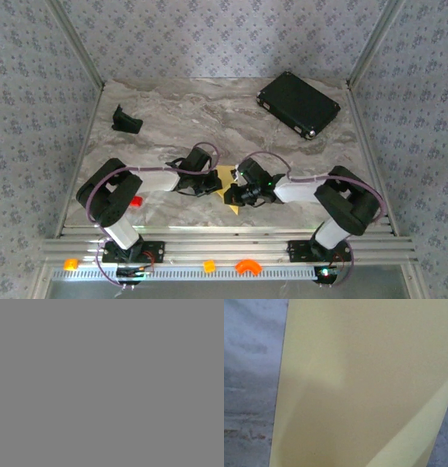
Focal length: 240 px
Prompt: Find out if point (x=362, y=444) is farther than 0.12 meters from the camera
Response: no

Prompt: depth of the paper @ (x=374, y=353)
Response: The camera is 0.084 meters from the paper @ (x=374, y=353).

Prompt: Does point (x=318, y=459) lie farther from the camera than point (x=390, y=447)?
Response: no

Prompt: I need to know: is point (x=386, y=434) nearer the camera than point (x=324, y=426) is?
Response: no

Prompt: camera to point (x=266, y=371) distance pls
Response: That's 0.061 meters.

